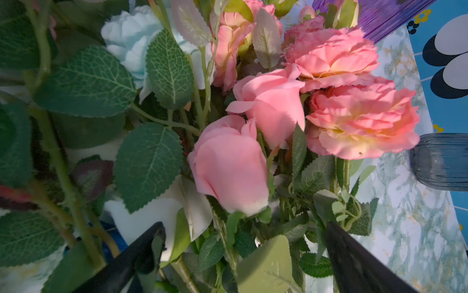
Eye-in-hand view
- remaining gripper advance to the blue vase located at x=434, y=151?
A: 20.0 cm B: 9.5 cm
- A
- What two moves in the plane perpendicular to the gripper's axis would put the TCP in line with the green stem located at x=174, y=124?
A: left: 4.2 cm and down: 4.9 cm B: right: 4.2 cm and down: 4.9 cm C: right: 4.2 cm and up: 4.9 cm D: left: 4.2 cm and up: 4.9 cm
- D
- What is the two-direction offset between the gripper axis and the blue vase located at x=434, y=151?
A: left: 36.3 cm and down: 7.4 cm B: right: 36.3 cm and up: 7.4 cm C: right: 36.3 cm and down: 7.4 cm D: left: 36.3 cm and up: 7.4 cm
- C
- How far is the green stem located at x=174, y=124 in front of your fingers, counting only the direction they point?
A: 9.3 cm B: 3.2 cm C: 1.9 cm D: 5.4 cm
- B
